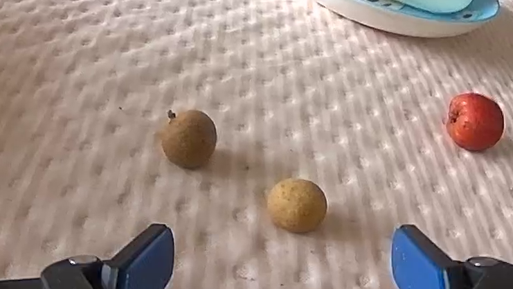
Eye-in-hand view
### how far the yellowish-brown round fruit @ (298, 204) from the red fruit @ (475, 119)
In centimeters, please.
13cm

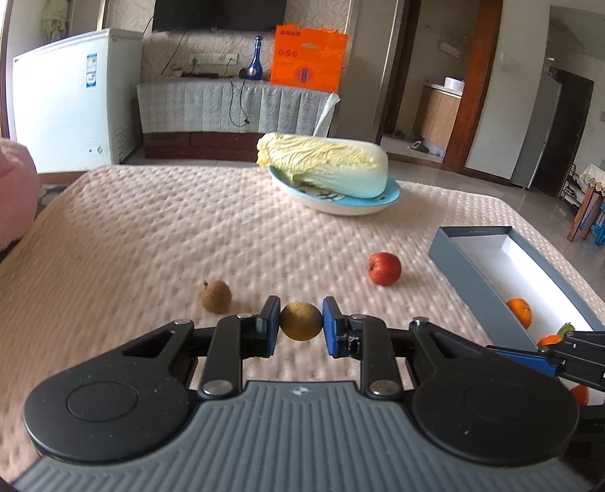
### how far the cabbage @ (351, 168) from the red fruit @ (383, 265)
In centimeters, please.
17cm

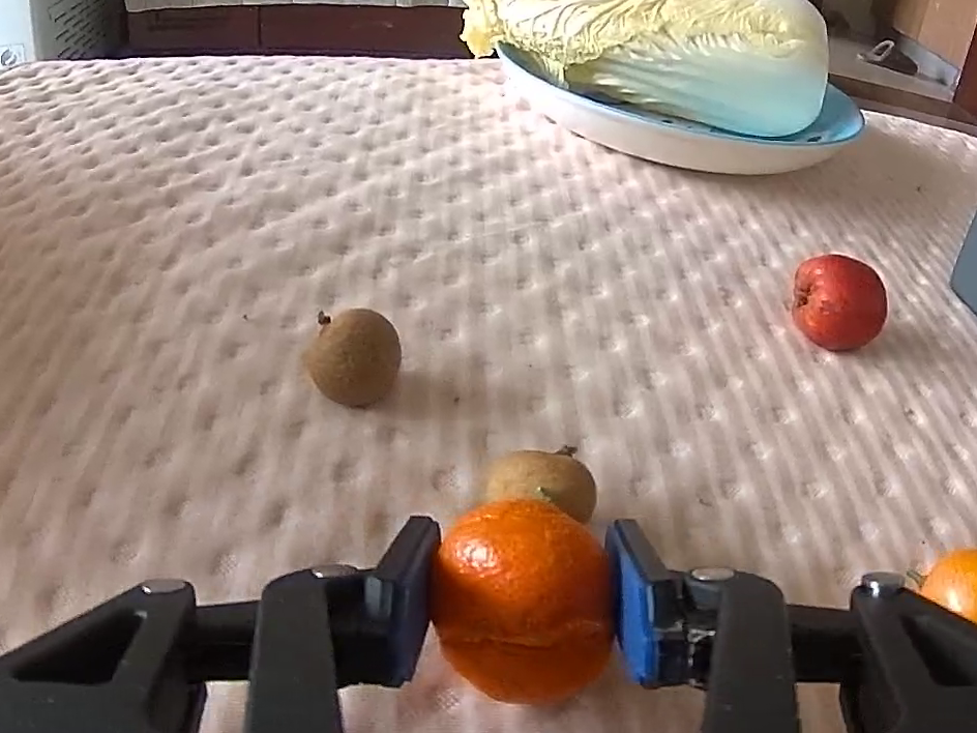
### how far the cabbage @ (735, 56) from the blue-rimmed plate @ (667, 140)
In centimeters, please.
7cm

